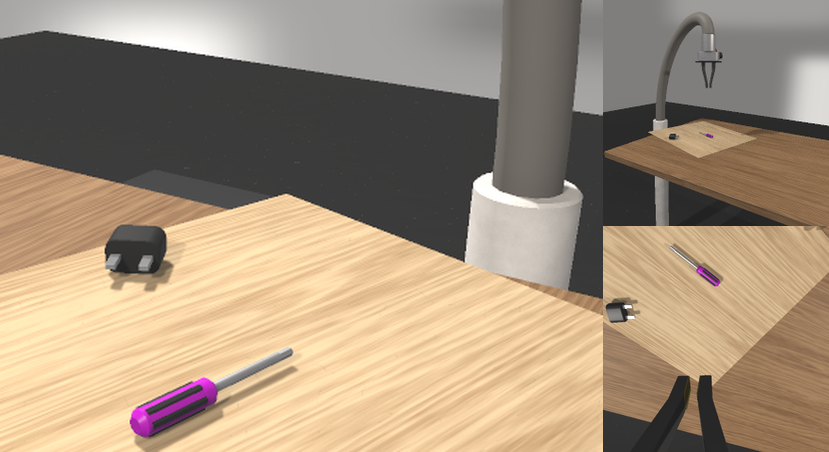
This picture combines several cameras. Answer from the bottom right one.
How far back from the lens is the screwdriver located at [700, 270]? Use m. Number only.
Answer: 0.385
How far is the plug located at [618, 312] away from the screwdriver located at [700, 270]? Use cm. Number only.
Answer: 17.7
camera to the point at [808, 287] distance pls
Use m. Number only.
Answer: 0.413
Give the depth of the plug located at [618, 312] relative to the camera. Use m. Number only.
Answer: 0.411
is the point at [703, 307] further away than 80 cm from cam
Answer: no
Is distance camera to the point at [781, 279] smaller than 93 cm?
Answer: yes
